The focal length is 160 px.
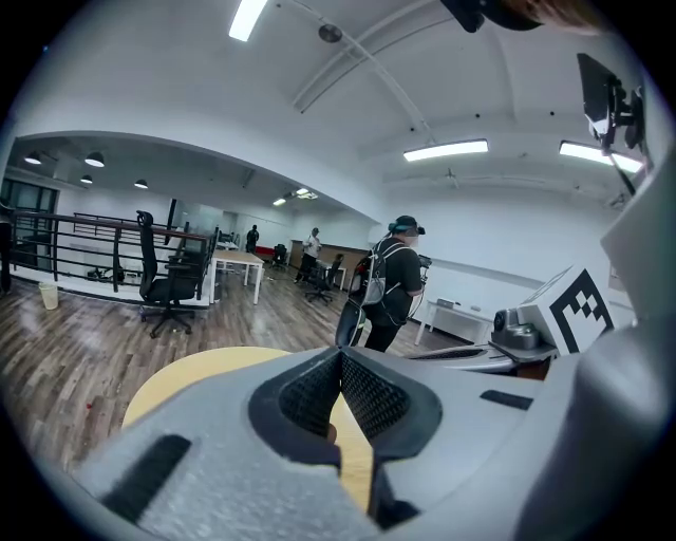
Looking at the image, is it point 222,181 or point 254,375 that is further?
point 222,181

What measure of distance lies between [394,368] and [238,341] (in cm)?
194.6

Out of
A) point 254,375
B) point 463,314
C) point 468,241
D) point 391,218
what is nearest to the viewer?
point 254,375

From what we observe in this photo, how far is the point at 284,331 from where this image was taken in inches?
78.36

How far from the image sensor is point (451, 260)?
2.860 m

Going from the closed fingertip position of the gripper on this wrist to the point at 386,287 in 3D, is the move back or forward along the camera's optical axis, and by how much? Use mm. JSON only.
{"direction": "forward", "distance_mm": 1111}

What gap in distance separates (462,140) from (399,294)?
9.047ft

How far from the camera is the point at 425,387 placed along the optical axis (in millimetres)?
54

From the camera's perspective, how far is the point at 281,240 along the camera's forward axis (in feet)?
19.712

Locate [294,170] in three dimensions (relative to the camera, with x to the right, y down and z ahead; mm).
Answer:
(-732, -1622, 2361)

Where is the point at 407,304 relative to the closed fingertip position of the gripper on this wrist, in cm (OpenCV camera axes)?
(54.9, 24.4, 110.4)

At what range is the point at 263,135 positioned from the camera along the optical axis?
75.32 inches

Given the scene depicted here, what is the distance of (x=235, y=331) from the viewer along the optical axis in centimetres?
163.8

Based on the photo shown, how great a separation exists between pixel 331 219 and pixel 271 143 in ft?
12.614

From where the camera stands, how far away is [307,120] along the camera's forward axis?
2.222 meters

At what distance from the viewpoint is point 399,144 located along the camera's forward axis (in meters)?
2.447

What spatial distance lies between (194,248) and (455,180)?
14.949ft

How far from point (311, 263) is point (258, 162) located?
9.761 ft

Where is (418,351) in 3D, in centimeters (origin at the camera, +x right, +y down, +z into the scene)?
(122.5, 126.9, 211.9)

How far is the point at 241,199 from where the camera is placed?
4824mm

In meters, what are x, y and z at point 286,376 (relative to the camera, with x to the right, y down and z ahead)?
(-0.025, 0.054, 0.068)

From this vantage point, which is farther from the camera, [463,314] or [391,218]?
[391,218]

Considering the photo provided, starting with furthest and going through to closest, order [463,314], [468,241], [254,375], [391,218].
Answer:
[391,218] > [468,241] > [463,314] > [254,375]

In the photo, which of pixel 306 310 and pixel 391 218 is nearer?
pixel 306 310

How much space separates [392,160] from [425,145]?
2.843 feet

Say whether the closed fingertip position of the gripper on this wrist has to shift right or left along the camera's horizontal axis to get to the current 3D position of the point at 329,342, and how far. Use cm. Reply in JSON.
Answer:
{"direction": "left", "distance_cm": 12.9}

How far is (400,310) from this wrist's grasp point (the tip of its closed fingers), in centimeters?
123.1
